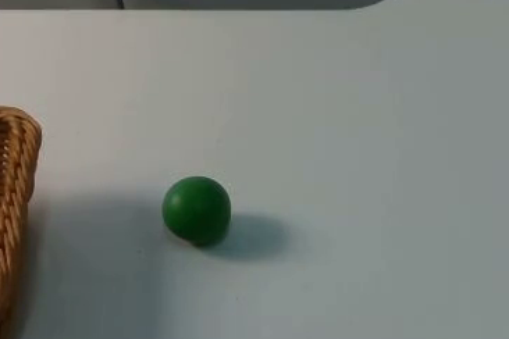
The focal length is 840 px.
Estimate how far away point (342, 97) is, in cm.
65.4
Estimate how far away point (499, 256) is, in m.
0.531
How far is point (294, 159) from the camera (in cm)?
60.9
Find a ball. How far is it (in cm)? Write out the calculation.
Pixel: (195, 209)
Edges: (162, 212), (231, 212)
Size in pixels = 231 - 162 = 69 px
True size ≈ 4.4 cm
Distance = focal length · true size / size in pixels = 840 · 4.4 / 69 = 53.6 cm
